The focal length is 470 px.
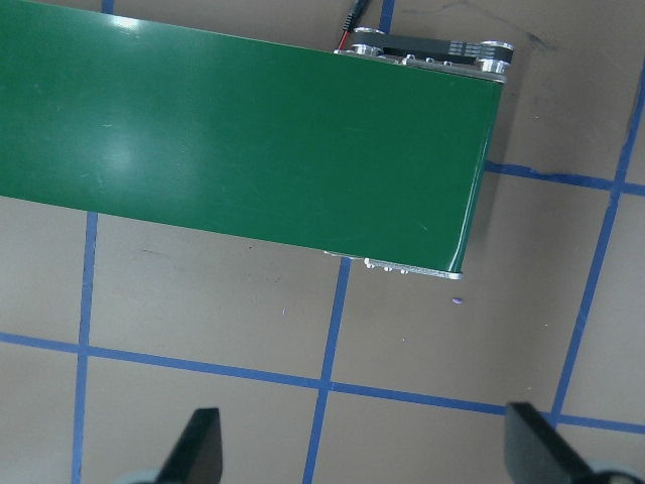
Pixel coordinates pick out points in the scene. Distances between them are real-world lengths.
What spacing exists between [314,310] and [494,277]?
17.7cm

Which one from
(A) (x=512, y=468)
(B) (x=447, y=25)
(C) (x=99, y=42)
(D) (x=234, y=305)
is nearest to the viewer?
(A) (x=512, y=468)

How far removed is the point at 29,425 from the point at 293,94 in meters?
0.436

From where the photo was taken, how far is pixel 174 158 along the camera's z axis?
0.362 meters

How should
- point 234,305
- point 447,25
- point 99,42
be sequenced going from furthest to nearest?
point 234,305 > point 447,25 > point 99,42

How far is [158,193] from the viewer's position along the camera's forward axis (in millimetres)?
365

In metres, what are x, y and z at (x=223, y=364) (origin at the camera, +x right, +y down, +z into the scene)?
(-0.104, 0.124, 0.470)

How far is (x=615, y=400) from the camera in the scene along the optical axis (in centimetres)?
47.4

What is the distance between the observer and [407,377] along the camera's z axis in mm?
471

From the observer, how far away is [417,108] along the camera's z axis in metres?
0.354

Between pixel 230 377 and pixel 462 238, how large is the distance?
0.882ft

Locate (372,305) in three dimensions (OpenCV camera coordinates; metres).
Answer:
(0.045, 0.062, 0.457)

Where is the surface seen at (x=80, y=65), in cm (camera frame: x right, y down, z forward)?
(-18.7, -13.4, 35.2)

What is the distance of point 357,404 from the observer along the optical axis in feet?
1.564

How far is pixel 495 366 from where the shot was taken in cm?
46.8

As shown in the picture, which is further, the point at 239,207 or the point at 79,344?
the point at 79,344

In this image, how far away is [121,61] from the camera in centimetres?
35.1

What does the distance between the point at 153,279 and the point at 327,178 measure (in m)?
0.210

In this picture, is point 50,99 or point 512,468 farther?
point 50,99

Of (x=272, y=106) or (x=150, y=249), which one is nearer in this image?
(x=272, y=106)

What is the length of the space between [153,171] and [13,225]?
18.9 cm

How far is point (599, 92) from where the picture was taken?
1.374 ft

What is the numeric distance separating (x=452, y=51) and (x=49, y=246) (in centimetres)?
40.2
